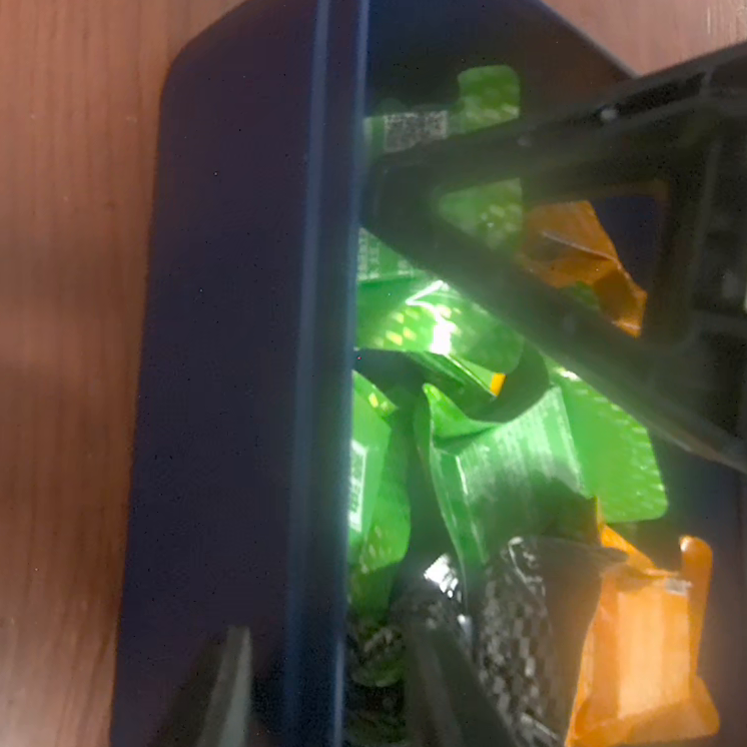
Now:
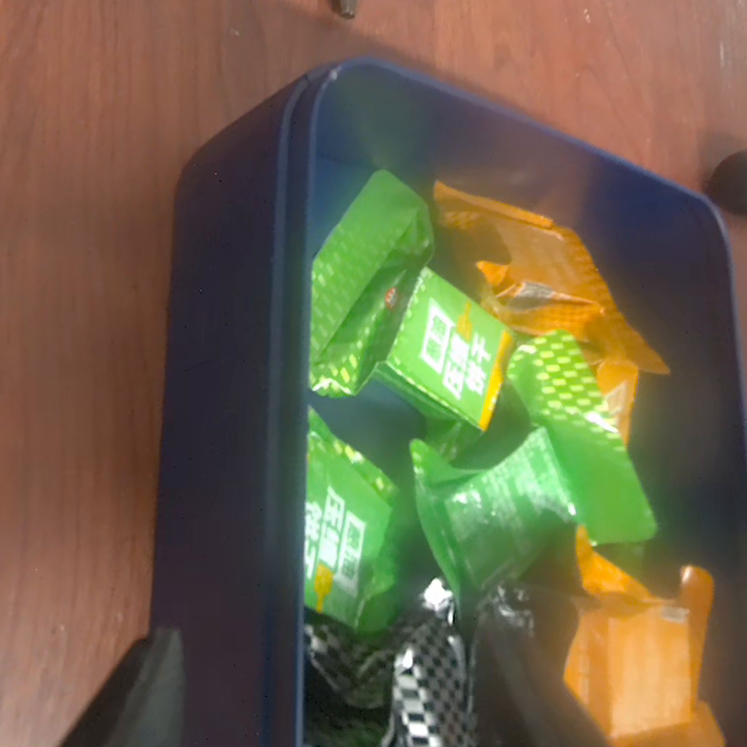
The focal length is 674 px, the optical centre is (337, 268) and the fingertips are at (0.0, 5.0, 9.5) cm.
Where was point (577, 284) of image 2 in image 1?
[593, 238]
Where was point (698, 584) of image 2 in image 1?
[697, 555]
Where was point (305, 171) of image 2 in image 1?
[355, 36]
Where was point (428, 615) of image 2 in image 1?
[432, 591]
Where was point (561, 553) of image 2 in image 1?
[567, 525]
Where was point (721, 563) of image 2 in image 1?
[720, 534]
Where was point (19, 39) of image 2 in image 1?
out of view
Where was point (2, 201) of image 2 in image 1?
out of view
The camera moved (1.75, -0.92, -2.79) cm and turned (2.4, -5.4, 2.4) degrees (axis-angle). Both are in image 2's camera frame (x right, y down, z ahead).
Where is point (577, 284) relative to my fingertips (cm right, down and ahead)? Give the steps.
Match in image 1: (593, 238)
Lens distortion: small
Without the rotation = (593, 238) rotated by (-2.4, 5.4, -2.4) degrees = (667, 253)
Shift in x = 667 - 577 = 90 px
Pixels from centre = 667 - 337 = 330 px
Depth = (focal length * move right - pixels from centre * move ahead) / shift = (674 * 1.75 - 330 * (-2.79)) / 90 = (1179.5 - (-920.7)) / 90 = 2100.2 / 90 = 23.3 cm
Right of the camera = (x - centre x) * depth / focal length = (577 - 337) * 23.3 / 674 = 8.3 cm
Down from the camera = (y - centre y) * depth / focal length = (284 - 268) * 23.3 / 674 = 0.6 cm
Offset = (right, down, depth) - fingertips = (8.3, 0.6, 23.3) - (0.0, 5.0, 9.5) = (8.3, -4.4, 13.8) cm
Between the fingers? no
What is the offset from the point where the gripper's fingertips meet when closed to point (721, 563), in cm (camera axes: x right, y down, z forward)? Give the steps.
Match in image 1: (720, 534)
Lens distortion: small
Without the rotation = (720, 534) rotated by (-2.4, 5.4, -2.4) degrees = (830, 566)
Shift in x = 830 - 721 = 109 px
Pixels from centre = 830 - 337 = 493 px
Depth = (focal length * move right - pixels from centre * move ahead) / shift = (674 * 1.75 - 493 * (-2.79)) / 109 = (1179.5 - (-1375.47)) / 109 = 2554.97 / 109 = 23.4 cm
Right of the camera: about 13.3 cm
Down from the camera: about 9.6 cm
Offset = (right, down, depth) - fingertips = (13.3, 9.6, 23.4) - (0.0, 5.0, 9.5) = (13.3, 4.6, 13.9) cm
Between the fingers? no
